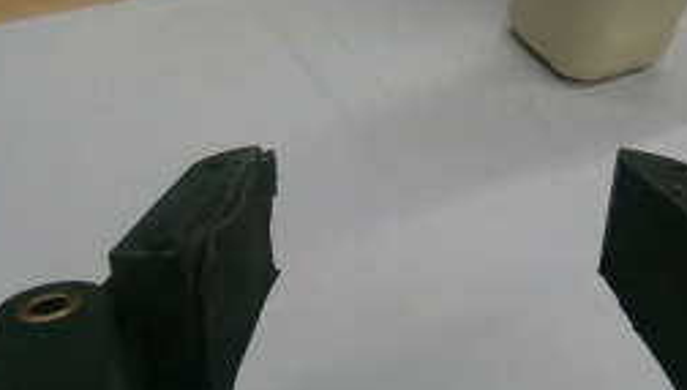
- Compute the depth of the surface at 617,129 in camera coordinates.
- 0.313m
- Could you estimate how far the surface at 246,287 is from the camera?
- 0.096m
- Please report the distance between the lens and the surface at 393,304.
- 0.239m
